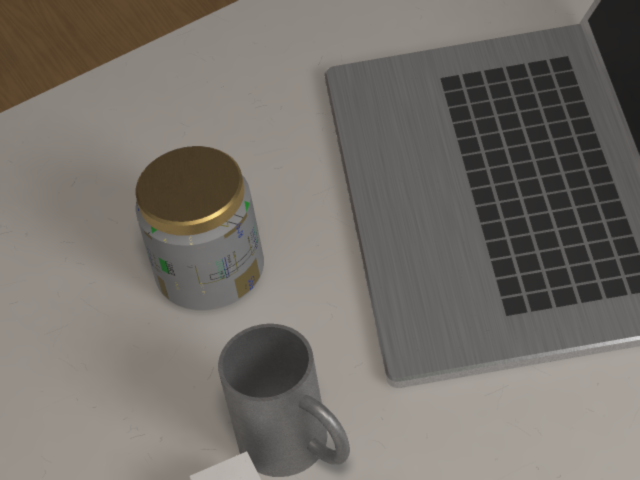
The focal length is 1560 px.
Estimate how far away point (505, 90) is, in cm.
131.6
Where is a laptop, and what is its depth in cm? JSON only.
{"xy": [498, 196], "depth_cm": 123.9}
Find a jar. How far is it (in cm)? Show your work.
Location: (199, 227)
Edges: (179, 148), (219, 307)
Size in pixels = √((219 - 179)² + (307 - 148)²) = 164 px
True size ≈ 12.6 cm
Depth = focal length × true size / size in pixels = 1560 × 12.6 / 164 = 119.9 cm
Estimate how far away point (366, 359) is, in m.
1.164
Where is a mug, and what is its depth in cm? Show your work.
Location: (285, 418)
Edges: (261, 324), (300, 472)
Size in pixels = √((300 - 261)² + (472 - 324)²) = 153 px
True size ≈ 11.2 cm
Depth = focal length × true size / size in pixels = 1560 × 11.2 / 153 = 114.2 cm
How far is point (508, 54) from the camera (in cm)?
134.6
